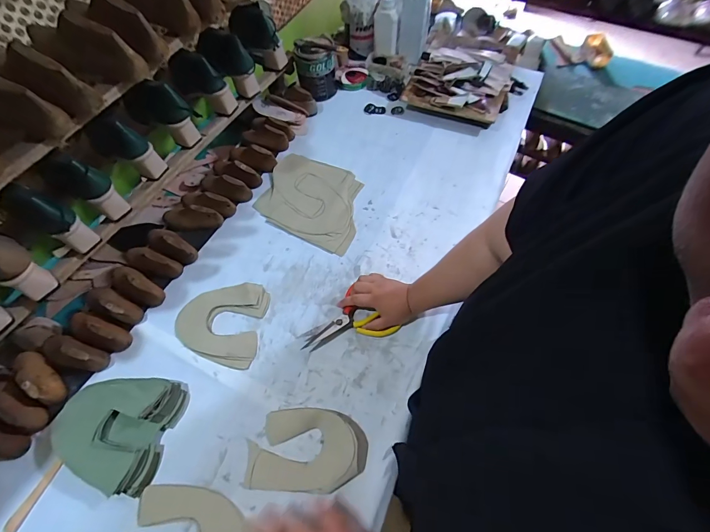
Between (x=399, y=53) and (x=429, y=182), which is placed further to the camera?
(x=399, y=53)

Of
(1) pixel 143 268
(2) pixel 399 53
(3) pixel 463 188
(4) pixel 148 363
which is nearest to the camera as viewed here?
(4) pixel 148 363

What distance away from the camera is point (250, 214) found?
2.706 feet

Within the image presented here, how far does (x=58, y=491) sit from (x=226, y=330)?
0.35 meters

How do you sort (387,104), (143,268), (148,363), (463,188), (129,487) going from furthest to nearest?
(387,104) > (463,188) > (143,268) > (148,363) > (129,487)

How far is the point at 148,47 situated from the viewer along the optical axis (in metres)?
0.59

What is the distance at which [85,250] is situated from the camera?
0.64 metres

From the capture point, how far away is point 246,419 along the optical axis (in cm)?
60.3

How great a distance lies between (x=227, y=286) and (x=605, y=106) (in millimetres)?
1332

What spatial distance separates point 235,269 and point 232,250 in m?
0.06

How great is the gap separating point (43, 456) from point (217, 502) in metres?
0.32

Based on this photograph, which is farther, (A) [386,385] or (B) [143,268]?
(B) [143,268]

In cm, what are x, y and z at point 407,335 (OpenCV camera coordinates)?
(10.1, 13.4, 66.0)

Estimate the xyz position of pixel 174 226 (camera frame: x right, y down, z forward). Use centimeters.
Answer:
(-41.7, -9.1, 79.0)

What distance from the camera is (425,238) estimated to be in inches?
30.26

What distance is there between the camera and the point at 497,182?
32.72 inches

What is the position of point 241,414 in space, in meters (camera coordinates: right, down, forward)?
(-0.202, 0.264, 0.607)

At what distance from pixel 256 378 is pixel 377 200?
477mm

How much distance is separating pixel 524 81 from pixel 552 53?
0.41m

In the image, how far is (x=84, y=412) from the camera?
57.1 centimetres

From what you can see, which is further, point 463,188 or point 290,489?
point 463,188

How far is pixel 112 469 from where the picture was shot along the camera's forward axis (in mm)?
536

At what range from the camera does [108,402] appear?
0.58m
